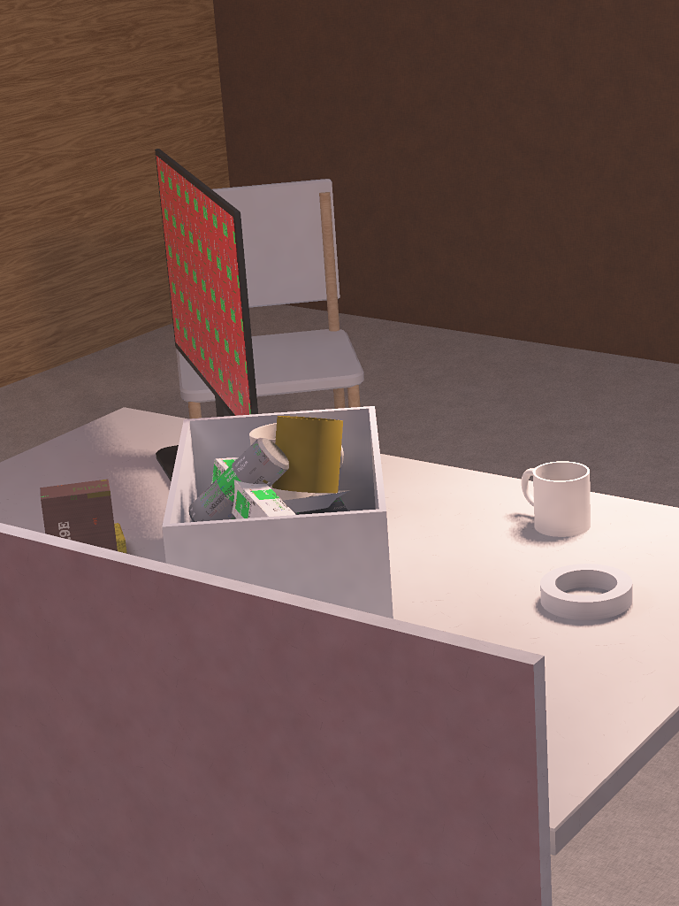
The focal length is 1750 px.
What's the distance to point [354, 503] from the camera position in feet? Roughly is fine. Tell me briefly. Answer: 8 ft.
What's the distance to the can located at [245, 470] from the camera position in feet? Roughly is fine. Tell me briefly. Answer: 7 ft.
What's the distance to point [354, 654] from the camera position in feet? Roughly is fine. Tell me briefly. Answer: 6 ft.
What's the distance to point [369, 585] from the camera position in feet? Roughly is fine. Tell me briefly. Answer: 7 ft.
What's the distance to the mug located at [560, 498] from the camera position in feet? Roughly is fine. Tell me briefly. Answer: 8 ft.
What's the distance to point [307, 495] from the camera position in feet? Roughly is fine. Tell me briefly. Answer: 8 ft.
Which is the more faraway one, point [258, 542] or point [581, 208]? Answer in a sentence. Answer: Point [581, 208] sits farther back.
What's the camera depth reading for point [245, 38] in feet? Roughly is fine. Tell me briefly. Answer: Roughly 21 ft.
